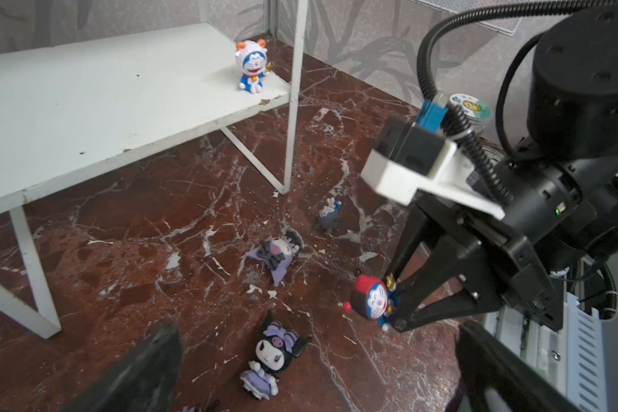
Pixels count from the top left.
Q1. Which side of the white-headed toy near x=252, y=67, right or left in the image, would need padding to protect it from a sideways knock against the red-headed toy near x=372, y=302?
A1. Right

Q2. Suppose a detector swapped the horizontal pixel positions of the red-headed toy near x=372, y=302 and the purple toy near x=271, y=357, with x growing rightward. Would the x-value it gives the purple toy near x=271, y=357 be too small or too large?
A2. Too large

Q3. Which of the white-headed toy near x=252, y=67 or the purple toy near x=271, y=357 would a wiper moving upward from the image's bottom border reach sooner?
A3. The purple toy

